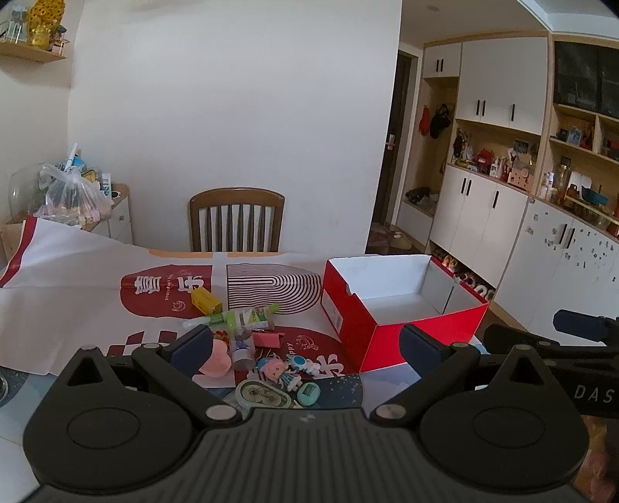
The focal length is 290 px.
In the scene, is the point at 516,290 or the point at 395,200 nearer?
the point at 516,290

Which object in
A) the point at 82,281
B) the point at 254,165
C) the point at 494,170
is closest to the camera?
the point at 82,281

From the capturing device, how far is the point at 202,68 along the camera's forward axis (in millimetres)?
1020

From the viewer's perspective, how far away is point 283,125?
1239mm

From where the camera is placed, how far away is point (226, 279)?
635 millimetres

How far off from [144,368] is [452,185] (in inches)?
109.51

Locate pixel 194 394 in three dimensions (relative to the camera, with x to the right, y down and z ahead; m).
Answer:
(-0.030, 0.036, 0.067)

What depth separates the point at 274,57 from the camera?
1079 millimetres

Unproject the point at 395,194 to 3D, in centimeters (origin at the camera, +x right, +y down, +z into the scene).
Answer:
(103.4, -74.1, 320.3)

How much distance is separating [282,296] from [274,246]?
0.855m

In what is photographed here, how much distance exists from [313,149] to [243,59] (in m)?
0.557

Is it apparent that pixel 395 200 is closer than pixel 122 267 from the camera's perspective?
No

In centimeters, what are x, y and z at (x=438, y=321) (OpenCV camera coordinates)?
(21.9, 10.5, 43.7)

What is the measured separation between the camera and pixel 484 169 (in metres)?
2.259

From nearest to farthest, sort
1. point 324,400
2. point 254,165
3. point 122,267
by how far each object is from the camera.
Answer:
point 324,400 → point 122,267 → point 254,165

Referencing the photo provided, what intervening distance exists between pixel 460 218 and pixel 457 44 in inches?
68.90

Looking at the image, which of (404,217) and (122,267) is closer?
(122,267)

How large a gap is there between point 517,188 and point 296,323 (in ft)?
6.811

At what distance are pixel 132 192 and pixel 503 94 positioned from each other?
103.33 inches

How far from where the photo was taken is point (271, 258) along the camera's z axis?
779 mm

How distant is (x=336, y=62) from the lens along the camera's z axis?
3.779 ft

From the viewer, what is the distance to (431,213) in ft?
8.956

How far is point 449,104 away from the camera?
102.92 inches
